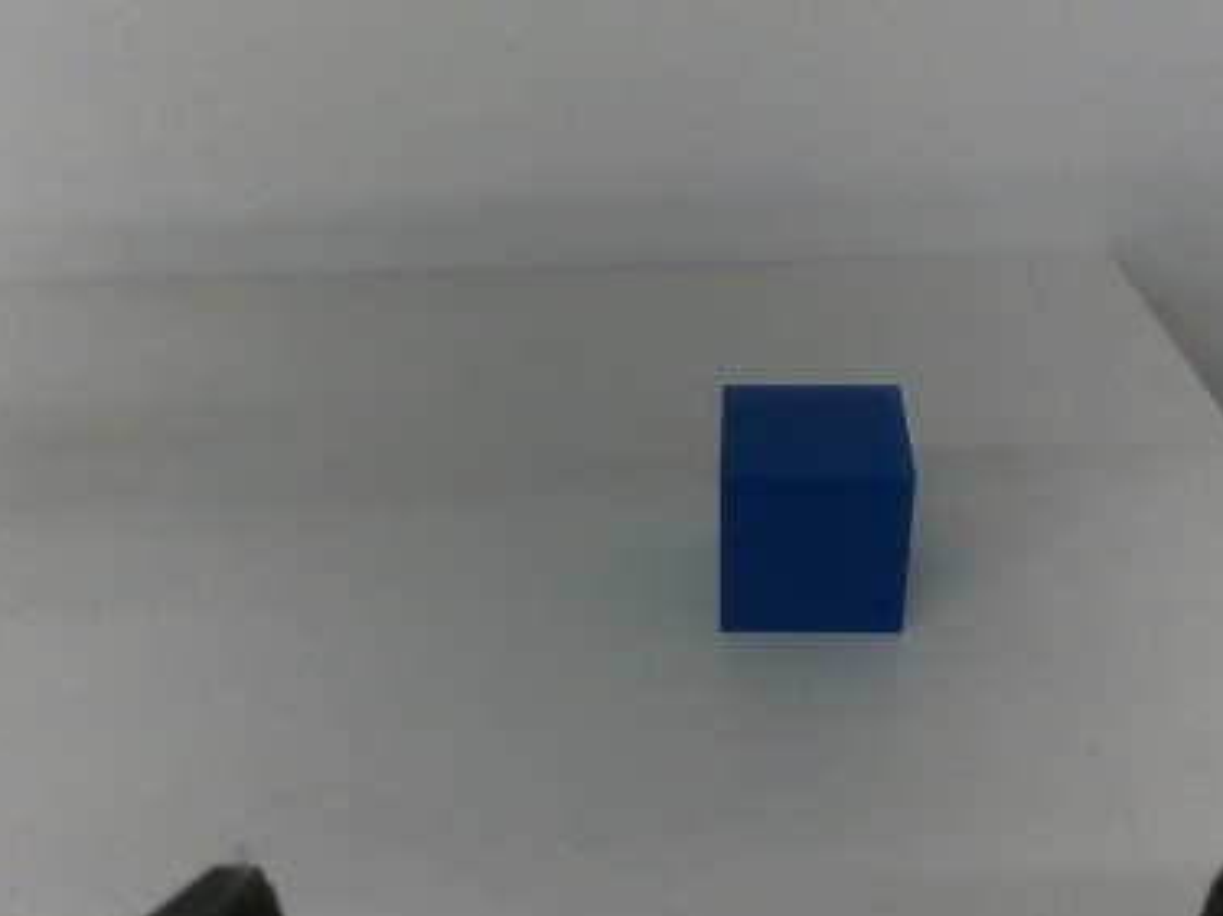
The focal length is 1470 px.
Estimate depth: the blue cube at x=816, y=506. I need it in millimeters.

368 millimeters

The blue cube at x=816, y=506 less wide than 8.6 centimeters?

yes

